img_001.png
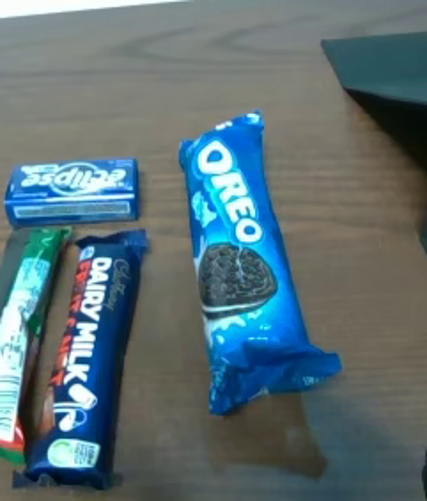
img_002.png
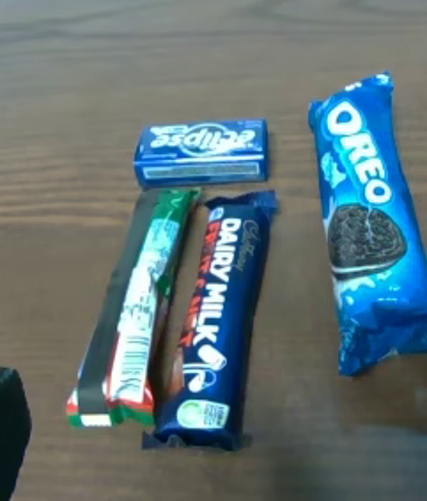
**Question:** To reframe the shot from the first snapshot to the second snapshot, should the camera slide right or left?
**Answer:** Left.

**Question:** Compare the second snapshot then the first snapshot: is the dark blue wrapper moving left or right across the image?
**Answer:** Left.

